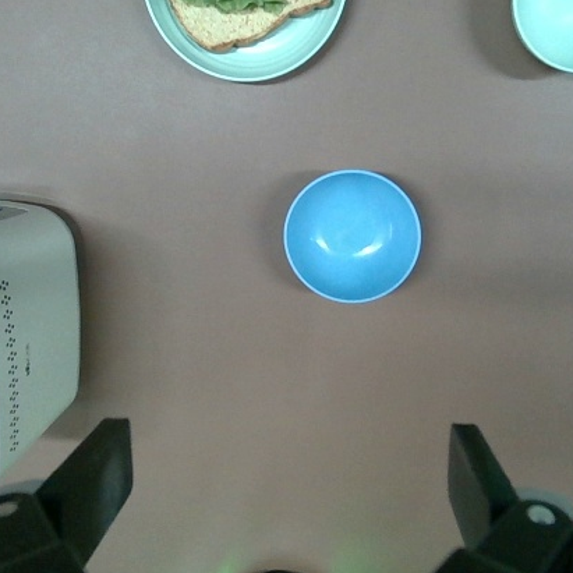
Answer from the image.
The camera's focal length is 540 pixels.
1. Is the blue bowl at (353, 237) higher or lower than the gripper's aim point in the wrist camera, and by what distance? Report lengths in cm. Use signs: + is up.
3.7
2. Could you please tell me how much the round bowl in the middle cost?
I'm sorry, but I can't tell its price from the photo.
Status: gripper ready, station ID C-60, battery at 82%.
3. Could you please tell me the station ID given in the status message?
The station ID is C-60.
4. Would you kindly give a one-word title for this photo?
Tabletop
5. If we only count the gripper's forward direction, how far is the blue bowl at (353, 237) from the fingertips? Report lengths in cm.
42.4
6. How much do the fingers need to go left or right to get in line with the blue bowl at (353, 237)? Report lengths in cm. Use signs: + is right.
4.0
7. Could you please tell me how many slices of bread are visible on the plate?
One slice
